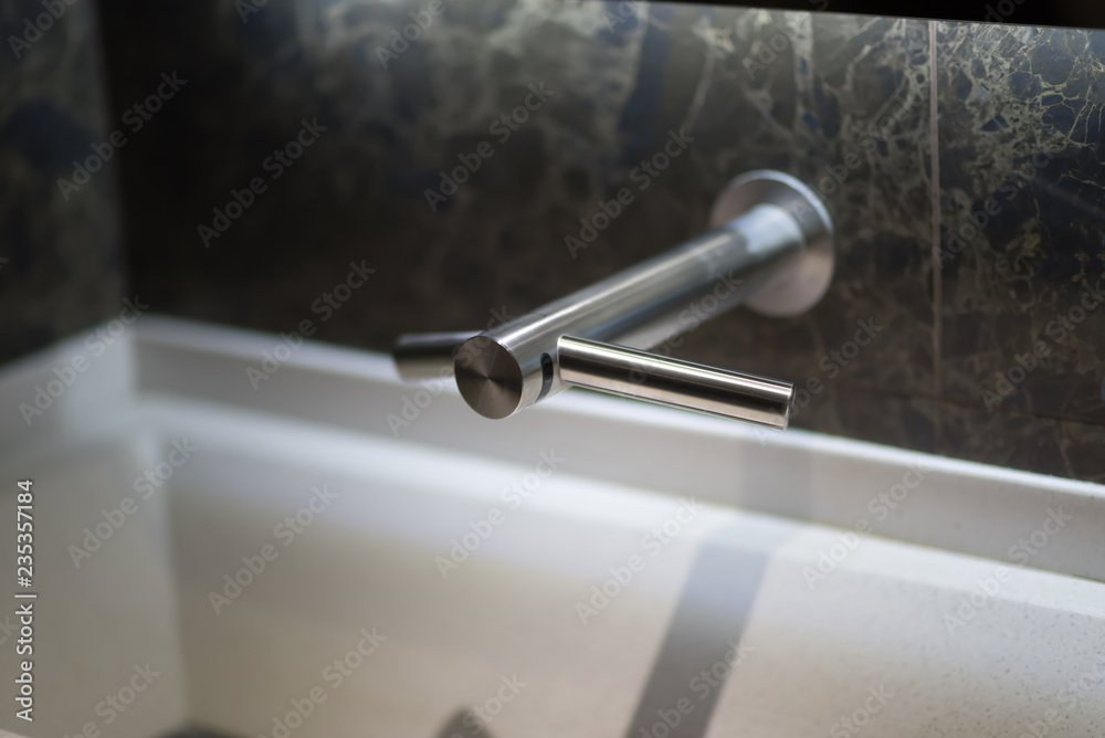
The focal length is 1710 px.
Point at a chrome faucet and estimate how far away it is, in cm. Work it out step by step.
Pixel: (651, 313)
Edge pixels: (406, 379), (830, 250)
Size in the image = sqrt((830 - 406)^2 + (379 - 250)^2) = 443 px
True size ≈ 27.0 cm
Distance = focal length * true size / size in the image = 1710 * 27.0 / 443 = 104.2 cm
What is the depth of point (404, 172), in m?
1.379
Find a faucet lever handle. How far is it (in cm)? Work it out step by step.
Pixel: (674, 382)
Edge pixels: (557, 356), (789, 407)
Size in the image = sqrt((789 - 557)^2 + (407 - 356)^2) = 238 px
True size ≈ 12.8 cm
Distance = focal length * true size / size in the image = 1710 * 12.8 / 238 = 92.0 cm
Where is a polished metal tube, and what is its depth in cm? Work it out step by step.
Pixel: (629, 307)
Edge pixels: (460, 390), (801, 228)
Size in the image = sqrt((801 - 460)^2 + (390 - 228)^2) = 378 px
True size ≈ 23.4 cm
Distance = focal length * true size / size in the image = 1710 * 23.4 / 378 = 105.9 cm
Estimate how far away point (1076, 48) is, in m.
1.084
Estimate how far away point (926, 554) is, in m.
1.225
